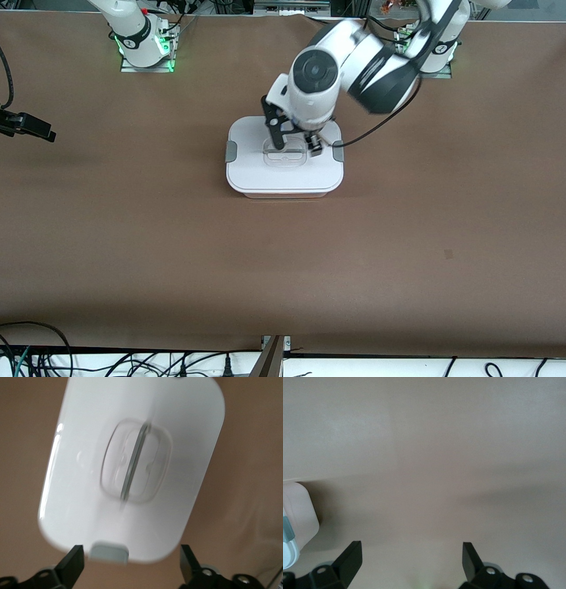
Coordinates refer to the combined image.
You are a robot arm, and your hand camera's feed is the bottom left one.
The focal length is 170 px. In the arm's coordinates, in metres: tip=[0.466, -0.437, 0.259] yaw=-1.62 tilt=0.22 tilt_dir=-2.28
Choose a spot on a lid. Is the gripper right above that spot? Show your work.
Lid: at (177, 465)
Going straight down, the gripper lands at: (123, 508)
Offset right in the picture ≈ 0.090 m
Offset up in the picture ≈ 0.064 m
Picture right, in the arm's axes = (cos(yaw), sin(yaw)) = (cos(-1.62), sin(-1.62)) = (-0.049, -0.999)
Picture up, in the arm's axes = (-sin(yaw), cos(yaw)) = (0.999, -0.049)
Move = offset right * picture right + offset up * picture up = 0.090 * (-0.049, -0.999) + 0.064 * (0.999, -0.049) = (0.060, -0.093) m
New position = tip + move = (0.466, -0.437) + (0.060, -0.093) = (0.526, -0.530) m
Distance to move = sqrt(0.060^2 + (-0.093)^2) = 0.111 m
Lined up (within 0.02 m)? 0.111 >= 0.02, so no
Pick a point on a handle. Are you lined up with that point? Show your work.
Handle: at (134, 463)
Going straight down, the gripper lands at: (123, 508)
Offset right in the picture ≈ 0.022 m
Offset up in the picture ≈ 0.070 m
Picture right, in the arm's axes = (cos(yaw), sin(yaw)) = (cos(-1.62), sin(-1.62)) = (-0.049, -0.999)
Picture up, in the arm's axes = (-sin(yaw), cos(yaw)) = (0.999, -0.049)
Move = offset right * picture right + offset up * picture up = 0.022 * (-0.049, -0.999) + 0.070 * (0.999, -0.049) = (0.069, -0.025) m
New position = tip + move = (0.466, -0.437) + (0.069, -0.025) = (0.535, -0.462) m
Distance to move = sqrt(0.069^2 + (-0.025)^2) = 0.073 m
Lined up (within 0.02 m)? 0.073 >= 0.02, so no
